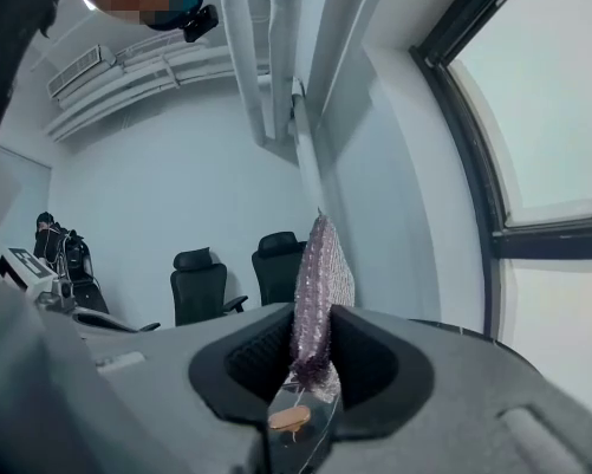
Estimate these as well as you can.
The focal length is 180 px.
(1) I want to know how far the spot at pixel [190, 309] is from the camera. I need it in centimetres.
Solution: 131.3
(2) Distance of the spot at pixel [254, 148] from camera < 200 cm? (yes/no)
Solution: Yes.
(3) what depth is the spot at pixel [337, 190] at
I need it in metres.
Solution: 1.245
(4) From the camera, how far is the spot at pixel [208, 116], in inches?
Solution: 58.6
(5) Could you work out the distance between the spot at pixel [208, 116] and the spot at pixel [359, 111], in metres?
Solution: 1.584
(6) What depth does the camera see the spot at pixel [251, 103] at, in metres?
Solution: 0.983
